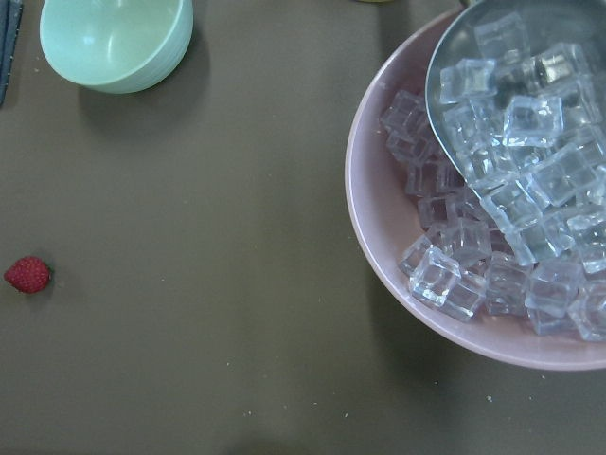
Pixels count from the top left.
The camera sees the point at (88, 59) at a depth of 38.9 centimetres.
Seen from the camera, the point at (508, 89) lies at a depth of 23.9 centimetres.
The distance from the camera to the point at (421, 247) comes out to 26.4 centimetres.
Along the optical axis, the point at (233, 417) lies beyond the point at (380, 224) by 6.4 centimetres.
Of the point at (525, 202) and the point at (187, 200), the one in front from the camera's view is the point at (525, 202).
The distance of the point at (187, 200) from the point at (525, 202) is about 25.9 centimetres.
